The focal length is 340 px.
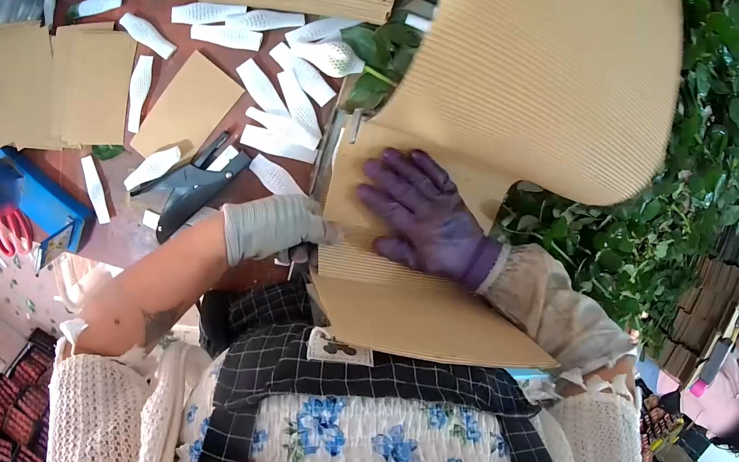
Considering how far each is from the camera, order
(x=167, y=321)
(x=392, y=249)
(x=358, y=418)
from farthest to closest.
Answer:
(x=392, y=249), (x=167, y=321), (x=358, y=418)

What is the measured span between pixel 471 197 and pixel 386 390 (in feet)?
0.89

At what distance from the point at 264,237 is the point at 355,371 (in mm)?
153

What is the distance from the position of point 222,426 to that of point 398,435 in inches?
4.03

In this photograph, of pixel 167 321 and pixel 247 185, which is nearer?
pixel 167 321

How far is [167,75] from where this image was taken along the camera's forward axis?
1.034ft

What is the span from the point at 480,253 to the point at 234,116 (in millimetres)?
314

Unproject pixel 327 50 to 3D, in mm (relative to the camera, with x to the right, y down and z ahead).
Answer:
(-41, -181, 305)

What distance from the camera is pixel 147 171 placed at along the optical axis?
0.33 metres

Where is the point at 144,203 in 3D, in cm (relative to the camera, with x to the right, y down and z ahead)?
(-27.8, -3.4, 35.4)

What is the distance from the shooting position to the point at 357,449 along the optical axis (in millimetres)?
163

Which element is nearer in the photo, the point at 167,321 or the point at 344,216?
the point at 167,321

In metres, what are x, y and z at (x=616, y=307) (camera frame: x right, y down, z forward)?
(0.376, 0.115, 0.406)

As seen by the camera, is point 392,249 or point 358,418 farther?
point 392,249

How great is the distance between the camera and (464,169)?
14.63 inches

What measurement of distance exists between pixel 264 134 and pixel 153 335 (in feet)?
0.77

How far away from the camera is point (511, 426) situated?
0.19 m

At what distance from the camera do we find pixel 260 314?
0.33 m

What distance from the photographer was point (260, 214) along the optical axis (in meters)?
0.29

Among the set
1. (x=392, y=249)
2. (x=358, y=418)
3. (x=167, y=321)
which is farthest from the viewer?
(x=392, y=249)

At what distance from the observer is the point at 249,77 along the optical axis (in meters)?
0.33

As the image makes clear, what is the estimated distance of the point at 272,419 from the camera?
166mm

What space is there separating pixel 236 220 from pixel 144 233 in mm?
192
